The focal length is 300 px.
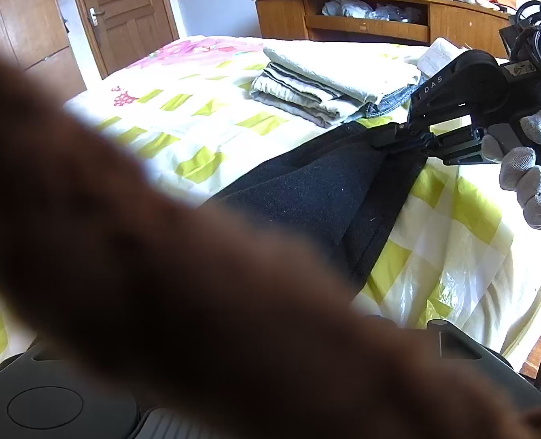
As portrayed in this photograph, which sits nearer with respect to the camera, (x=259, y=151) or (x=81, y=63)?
(x=259, y=151)

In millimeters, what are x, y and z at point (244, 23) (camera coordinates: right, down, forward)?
(-196, -1623, 2114)

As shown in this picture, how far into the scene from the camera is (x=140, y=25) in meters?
2.314

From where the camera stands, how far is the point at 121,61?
92.88 inches

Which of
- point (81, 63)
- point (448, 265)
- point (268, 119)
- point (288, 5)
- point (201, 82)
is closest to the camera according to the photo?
point (448, 265)

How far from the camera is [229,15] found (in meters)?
2.147

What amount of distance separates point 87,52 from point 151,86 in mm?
2311

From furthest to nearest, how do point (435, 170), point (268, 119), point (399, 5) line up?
point (399, 5) > point (268, 119) > point (435, 170)

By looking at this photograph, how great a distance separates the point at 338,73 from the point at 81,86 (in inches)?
88.60

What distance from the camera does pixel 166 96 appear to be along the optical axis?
1.789 feet

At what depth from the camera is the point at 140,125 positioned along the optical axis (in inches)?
18.65

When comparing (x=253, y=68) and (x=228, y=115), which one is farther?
(x=253, y=68)

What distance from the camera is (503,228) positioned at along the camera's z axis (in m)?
0.208

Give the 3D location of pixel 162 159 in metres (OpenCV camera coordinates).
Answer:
(-0.139, -0.079, 0.366)

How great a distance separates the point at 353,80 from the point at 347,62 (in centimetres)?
6.7

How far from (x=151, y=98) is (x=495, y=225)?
622 mm

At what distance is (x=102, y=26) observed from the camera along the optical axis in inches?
80.19

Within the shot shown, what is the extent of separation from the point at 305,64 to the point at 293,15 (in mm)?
1257

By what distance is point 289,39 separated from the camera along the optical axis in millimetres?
1427

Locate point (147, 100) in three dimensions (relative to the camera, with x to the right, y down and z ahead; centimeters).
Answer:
(-25.3, -25.0, 55.8)

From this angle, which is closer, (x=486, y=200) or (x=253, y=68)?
(x=486, y=200)

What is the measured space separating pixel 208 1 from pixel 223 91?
8.185 feet

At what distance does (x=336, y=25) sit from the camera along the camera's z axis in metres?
1.172
